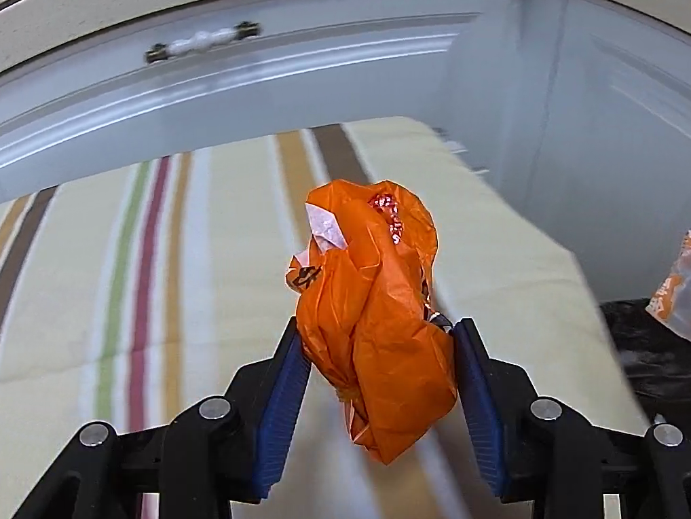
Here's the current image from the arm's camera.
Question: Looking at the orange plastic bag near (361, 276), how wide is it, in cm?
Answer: 3.5 cm

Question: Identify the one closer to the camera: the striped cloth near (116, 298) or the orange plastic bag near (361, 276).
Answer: the orange plastic bag

